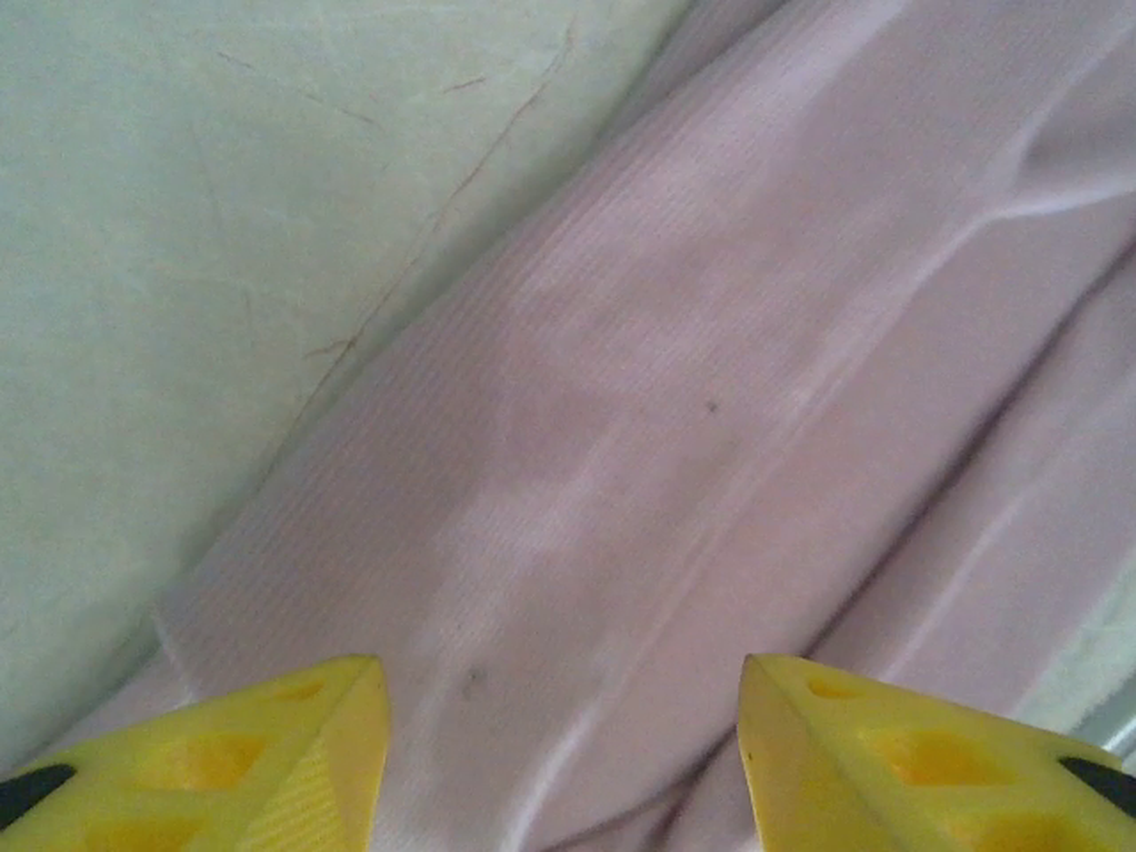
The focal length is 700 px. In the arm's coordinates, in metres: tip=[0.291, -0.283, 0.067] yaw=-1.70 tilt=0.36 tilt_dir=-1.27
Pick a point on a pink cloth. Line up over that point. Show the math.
Pink cloth: at (710, 393)
Where the gripper would land: (480, 539)
Error right in the image ≈ 0.048 m
Error up in the image ≈ 0.025 m
Image right, in the arm's axes = (cos(yaw), sin(yaw)) = (cos(-1.70), sin(-1.70)) = (-0.129, -0.992)
Image up, in the arm's axes = (-sin(yaw), cos(yaw)) = (0.992, -0.129)
Move = error right · image right + error up · image up = 0.048 · (-0.129, -0.992) + 0.025 · (0.992, -0.129) = (0.019, -0.051) m
Target = tip + move = (0.291, -0.283) + (0.019, -0.051) = (0.310, -0.334) m
Distance to move = √(0.019² + (-0.051)²) = 0.054 m
Lined up to begin with (within 0.02 m)? 0.054 ≥ 0.02, so no
